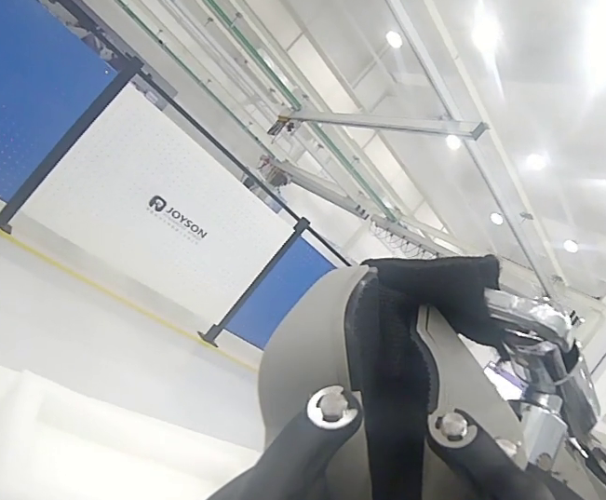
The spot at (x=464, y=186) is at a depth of 6.1 metres.
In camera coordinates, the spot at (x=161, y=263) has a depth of 3.2 metres.
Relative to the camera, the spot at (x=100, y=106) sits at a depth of 2.8 metres.
